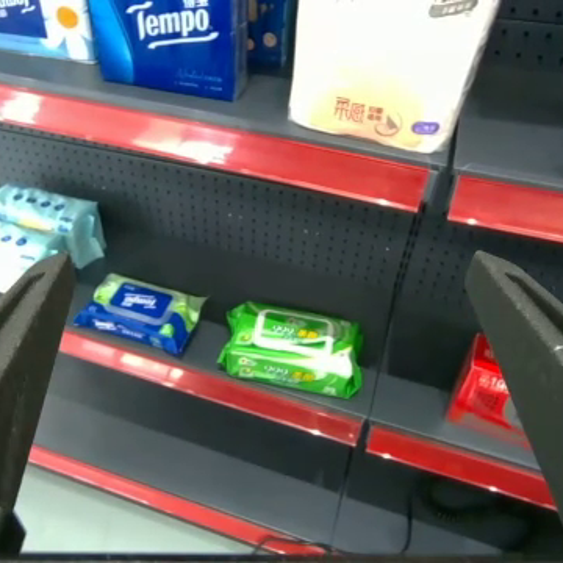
Which word wrongly describes where the blue wipes pack at (171, 41) is relative to the green wipes pack at (293, 349), left or right?
right

Reading the image from its top edge downward, does the green wipes pack at (293, 349) come after the blue wipes pack at (171, 41)?
yes

Suppose the robot is aiming for the green wipes pack at (293, 349) but is positioned above the blue wipes pack at (171, 41) by mistake. To fix this, should it move left or right?
right

